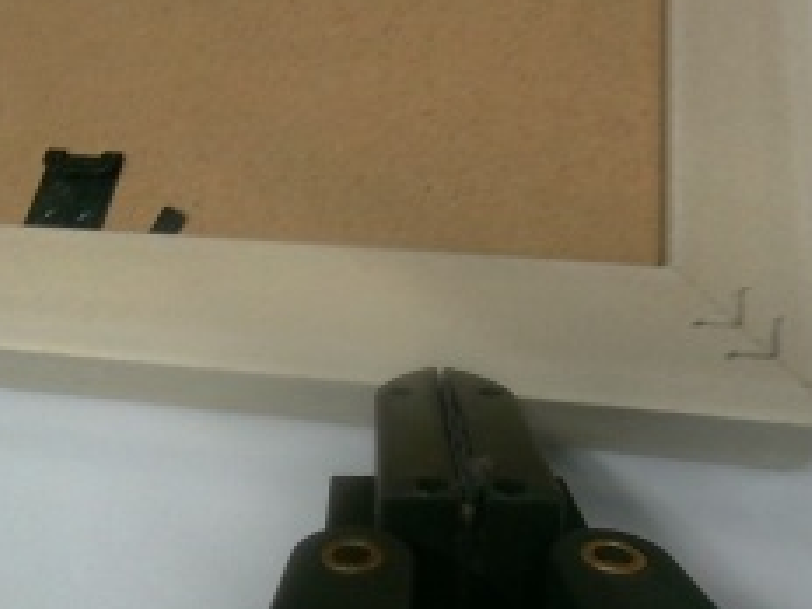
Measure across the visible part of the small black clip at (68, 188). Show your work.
Physical span ≈ 1.4 cm
Edge pixels: (38, 186), (112, 191)
Span in the image = √((112 - 38)² + (191 - 186)²) = 74 px
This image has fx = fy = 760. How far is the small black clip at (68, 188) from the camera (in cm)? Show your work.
Depth = focal length × physical span / span in the image = 760 × 1.4 / 74 = 14.4 cm
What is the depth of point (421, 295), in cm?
10.6
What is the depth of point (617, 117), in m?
0.130
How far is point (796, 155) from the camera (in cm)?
12.8
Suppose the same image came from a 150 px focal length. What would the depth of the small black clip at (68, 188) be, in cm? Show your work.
Depth = focal length × physical span / span in the image = 150 × 1.4 / 74 = 2.8 cm
